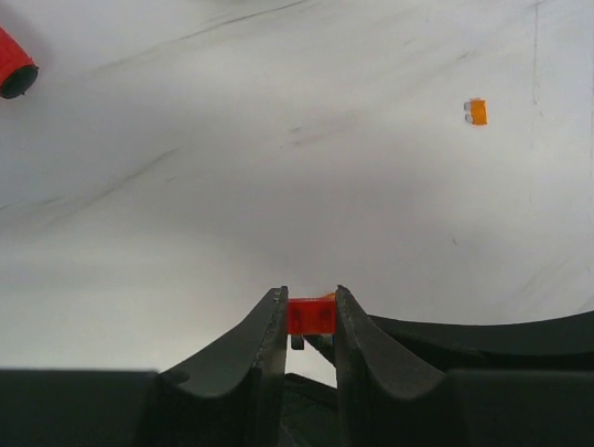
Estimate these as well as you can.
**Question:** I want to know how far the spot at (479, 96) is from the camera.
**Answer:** 33.0 cm

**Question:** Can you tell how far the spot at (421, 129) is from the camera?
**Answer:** 30.1 cm

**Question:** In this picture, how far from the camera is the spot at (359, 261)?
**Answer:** 27.1 cm

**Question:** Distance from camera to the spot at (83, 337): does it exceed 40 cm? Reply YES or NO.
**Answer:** NO

